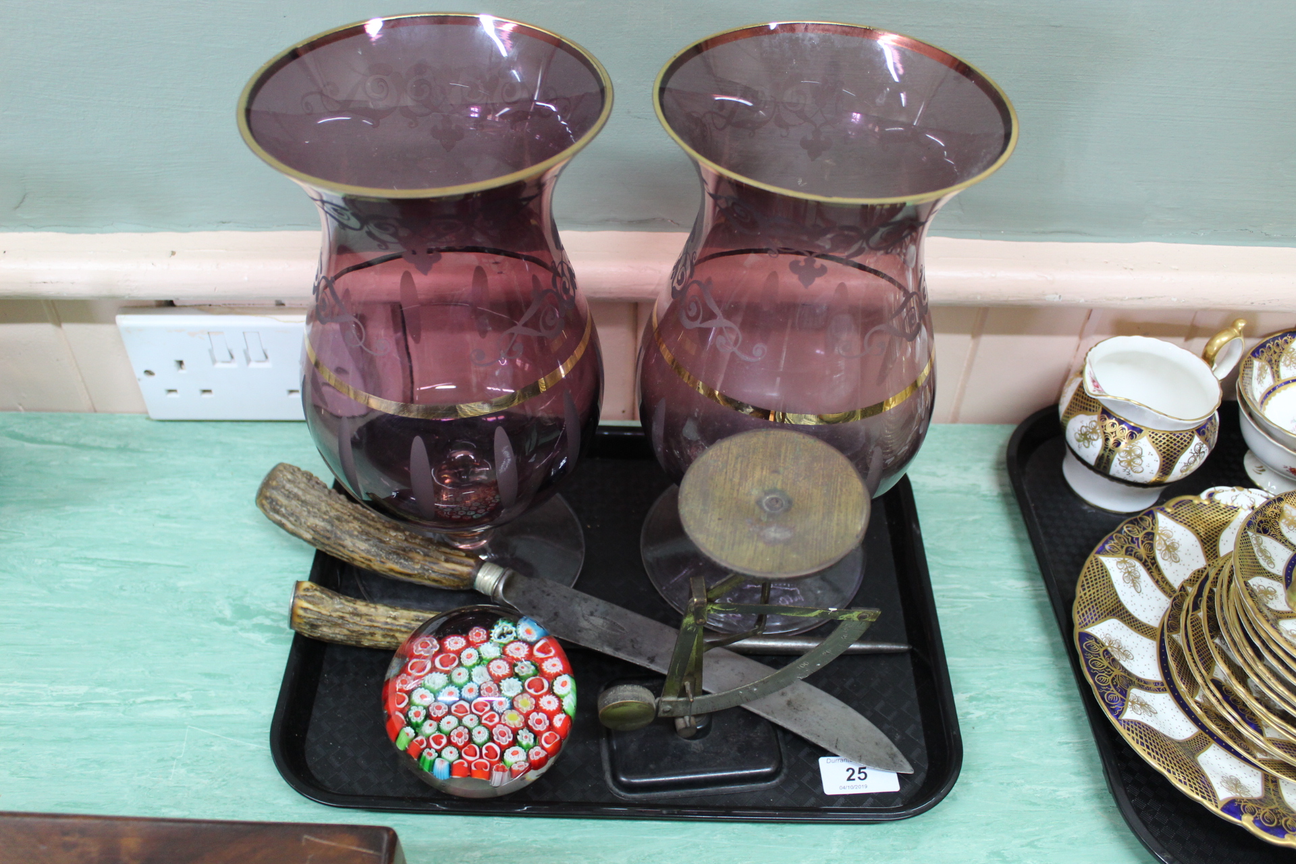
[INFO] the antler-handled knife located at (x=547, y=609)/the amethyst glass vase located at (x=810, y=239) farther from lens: antler-handled knife
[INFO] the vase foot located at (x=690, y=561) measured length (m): 0.141
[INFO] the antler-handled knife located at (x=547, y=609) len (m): 0.430
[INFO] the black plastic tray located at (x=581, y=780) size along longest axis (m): 0.403
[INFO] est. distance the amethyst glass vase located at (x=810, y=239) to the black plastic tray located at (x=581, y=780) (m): 0.336
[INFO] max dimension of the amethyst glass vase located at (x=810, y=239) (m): 0.332
